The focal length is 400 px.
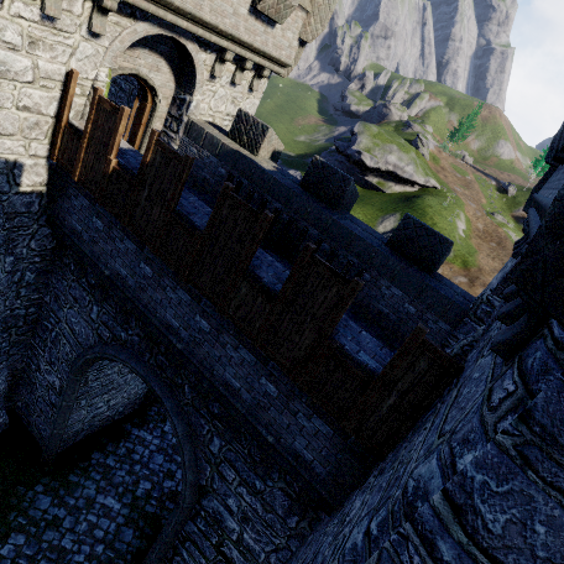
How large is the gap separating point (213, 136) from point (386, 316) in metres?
7.18

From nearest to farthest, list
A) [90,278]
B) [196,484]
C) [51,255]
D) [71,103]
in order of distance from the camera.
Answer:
[71,103]
[196,484]
[90,278]
[51,255]

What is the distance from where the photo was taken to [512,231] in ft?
170

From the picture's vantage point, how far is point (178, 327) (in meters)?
8.60

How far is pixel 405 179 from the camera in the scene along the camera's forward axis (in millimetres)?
50513

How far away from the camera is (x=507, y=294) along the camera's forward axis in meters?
5.29

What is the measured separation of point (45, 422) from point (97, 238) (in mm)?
7847

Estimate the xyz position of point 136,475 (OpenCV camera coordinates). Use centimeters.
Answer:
(-526, 694, 1493)

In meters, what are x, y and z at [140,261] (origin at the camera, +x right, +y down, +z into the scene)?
(-3.16, -0.49, 8.85)

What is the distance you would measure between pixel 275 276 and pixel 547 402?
521 cm

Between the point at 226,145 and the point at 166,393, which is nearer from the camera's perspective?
the point at 166,393

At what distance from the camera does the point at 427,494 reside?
3510 millimetres

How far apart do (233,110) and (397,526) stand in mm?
13034

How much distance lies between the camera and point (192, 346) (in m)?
8.50

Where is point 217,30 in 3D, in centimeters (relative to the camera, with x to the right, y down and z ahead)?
(-176, -687, 1029)

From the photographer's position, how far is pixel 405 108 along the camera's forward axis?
69.5 m

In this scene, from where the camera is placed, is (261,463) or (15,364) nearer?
(261,463)

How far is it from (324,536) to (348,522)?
1.33 meters

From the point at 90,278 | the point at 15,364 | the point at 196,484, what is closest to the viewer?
the point at 196,484

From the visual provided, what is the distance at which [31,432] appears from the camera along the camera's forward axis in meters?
14.3

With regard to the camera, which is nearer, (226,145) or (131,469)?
(226,145)

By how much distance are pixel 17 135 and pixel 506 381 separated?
33.9ft

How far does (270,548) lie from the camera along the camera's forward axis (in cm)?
914
